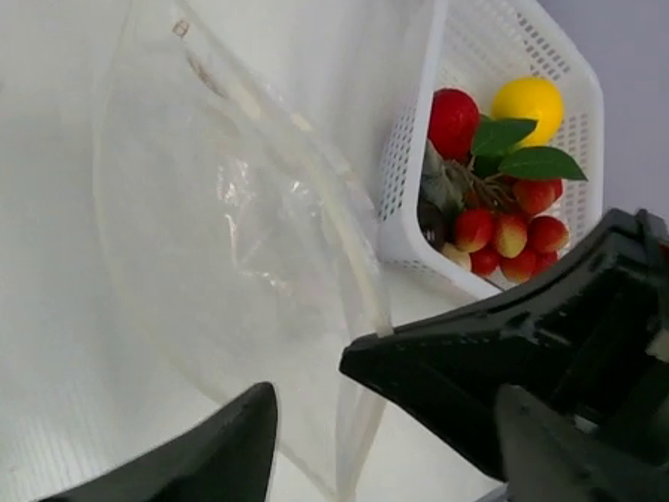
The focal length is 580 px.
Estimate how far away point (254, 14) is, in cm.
49.3
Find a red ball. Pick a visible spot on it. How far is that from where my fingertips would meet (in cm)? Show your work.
Where the fingertips would meet: pixel (390, 400), depth ≈ 14.9 cm
Red ball: pixel (453, 117), depth ≈ 55.1 cm
Forward = object depth - fingertip depth = 55.1 - 14.9 = 40.2 cm
Right of the fingertips ≈ 5.4 cm
Down from the fingertips ≈ -21.6 cm
Straight-line distance = sqrt(forward^2 + right^2 + down^2) = sqrt(40.2^2 + 5.4^2 + (-21.6)^2) = 46.0 cm
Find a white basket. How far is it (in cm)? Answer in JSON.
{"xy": [508, 27], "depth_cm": 62.0}
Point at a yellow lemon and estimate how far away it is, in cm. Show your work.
Location: (527, 106)
Edges: (509, 83), (552, 138)
Apparent span = sqrt((552 - 509)^2 + (138 - 83)^2) = 70 px
Physical span ≈ 7.8 cm
Distance = focal length * physical span / apparent span = 580 * 7.8 / 70 = 64.6 cm
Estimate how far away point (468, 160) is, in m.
0.58
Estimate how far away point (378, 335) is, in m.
0.24
